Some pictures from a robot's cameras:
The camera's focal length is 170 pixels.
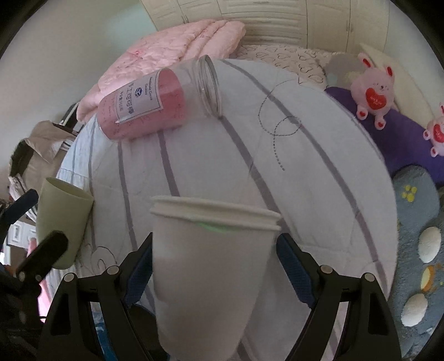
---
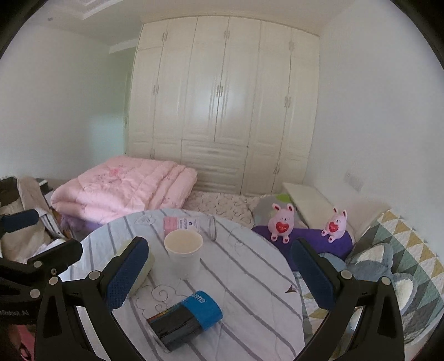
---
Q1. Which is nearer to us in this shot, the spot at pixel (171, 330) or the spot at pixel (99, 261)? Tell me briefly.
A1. Should be the spot at pixel (171, 330).

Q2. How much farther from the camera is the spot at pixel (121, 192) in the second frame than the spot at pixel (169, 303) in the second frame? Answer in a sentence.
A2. Depth difference is 26.8 inches.

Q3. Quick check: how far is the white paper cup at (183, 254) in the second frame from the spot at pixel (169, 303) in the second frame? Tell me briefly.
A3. Around 4.1 inches, point to point.

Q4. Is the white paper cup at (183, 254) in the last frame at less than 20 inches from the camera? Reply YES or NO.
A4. YES.

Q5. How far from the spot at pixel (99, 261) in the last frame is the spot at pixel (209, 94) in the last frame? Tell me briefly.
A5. Around 75.4 inches, point to point.

